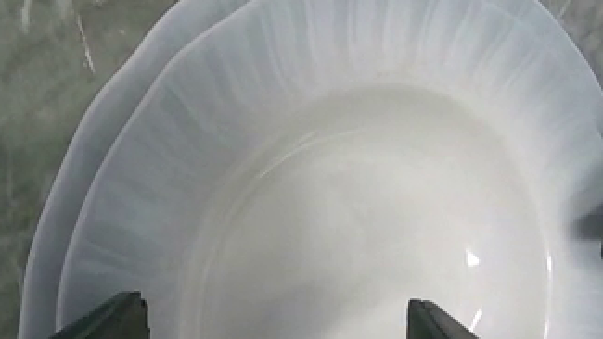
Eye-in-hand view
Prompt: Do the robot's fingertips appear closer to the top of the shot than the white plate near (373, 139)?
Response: no

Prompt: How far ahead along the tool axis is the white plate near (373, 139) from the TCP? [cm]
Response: 6.9 cm

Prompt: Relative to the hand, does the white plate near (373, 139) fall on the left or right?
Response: right

